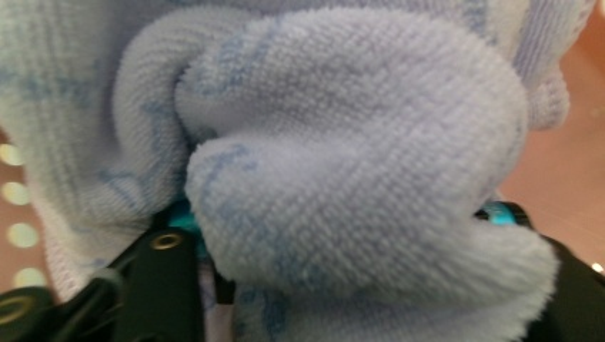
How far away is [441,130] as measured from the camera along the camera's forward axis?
5.7 centimetres

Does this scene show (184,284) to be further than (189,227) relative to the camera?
No

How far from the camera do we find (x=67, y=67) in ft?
0.217

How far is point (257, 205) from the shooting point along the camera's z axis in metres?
0.064

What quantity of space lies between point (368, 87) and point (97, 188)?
7.7 centimetres

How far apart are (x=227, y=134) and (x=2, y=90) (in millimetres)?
47

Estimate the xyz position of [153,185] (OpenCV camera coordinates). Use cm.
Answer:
(-4.2, 0.4, 8.7)

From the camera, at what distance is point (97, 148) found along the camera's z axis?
0.081 metres

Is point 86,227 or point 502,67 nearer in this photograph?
point 502,67

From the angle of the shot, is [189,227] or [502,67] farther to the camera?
[189,227]

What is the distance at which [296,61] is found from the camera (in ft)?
0.199

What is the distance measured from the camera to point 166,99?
0.075 meters

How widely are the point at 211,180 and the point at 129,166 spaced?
0.032 metres

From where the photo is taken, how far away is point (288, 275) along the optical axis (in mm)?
64

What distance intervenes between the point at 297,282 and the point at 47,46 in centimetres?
7.1

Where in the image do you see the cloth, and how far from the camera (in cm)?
[357, 164], 5.9 cm

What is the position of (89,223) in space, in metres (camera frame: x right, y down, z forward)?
(-0.063, 0.015, 0.090)

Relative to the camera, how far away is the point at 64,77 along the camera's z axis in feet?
0.219
